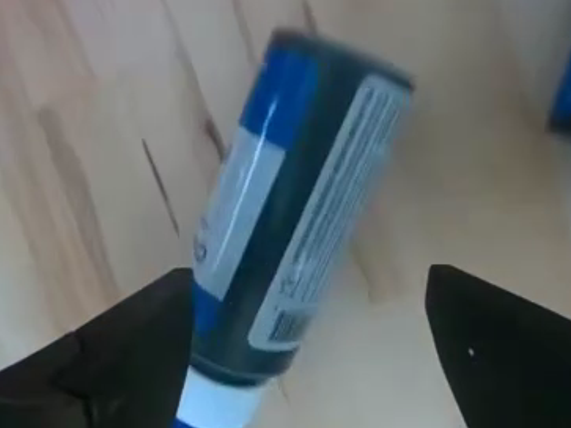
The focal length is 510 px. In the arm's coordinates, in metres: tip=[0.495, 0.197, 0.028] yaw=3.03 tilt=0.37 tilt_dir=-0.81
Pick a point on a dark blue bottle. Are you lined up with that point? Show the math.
Dark blue bottle: pixel (291, 211)
Spot straight below the gripper: (323, 281)
Offset right in the image ≈ -0.006 m
Offset up in the image ≈ 0.016 m
Image right, in the arm's axes = (cos(yaw), sin(yaw)) = (cos(3.03), sin(3.03)) = (-0.994, 0.111)
Image up, in the arm's axes = (-sin(yaw), cos(yaw)) = (-0.111, -0.994)
Move = offset right · image right + offset up · image up = -0.006 · (-0.994, 0.111) + 0.016 · (-0.111, -0.994) = (0.004, -0.017) m
Target = tip + move = (0.495, 0.197) + (0.004, -0.017) = (0.499, 0.180) m
Distance to move = √(0.004² + (-0.017)²) = 0.017 m
Lined up (within 0.02 m)? 0.017 < 0.02, so yes
